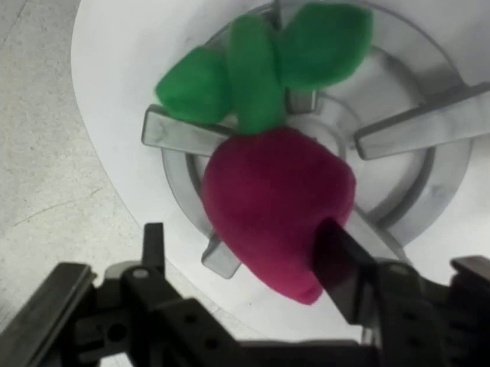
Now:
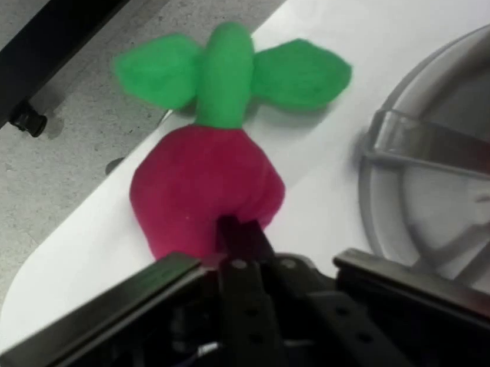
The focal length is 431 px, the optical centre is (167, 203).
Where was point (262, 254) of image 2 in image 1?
on the gripper
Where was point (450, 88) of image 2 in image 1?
out of view
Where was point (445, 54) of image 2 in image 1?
out of view
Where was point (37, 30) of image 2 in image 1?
out of view
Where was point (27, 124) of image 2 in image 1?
out of view
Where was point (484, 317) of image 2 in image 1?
on the gripper
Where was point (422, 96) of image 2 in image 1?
out of view
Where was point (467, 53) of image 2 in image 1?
out of view
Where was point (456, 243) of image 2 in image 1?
out of view
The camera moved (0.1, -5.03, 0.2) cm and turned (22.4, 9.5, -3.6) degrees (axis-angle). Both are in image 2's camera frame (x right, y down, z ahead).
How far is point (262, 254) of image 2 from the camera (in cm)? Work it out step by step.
Same point in image 1: it moves with the camera, so can't triangulate
Estimated depth ≈ 13.8 cm
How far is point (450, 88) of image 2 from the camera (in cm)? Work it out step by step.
Same point in image 1: out of view, so can't triangulate
Estimated depth ≈ 16.7 cm
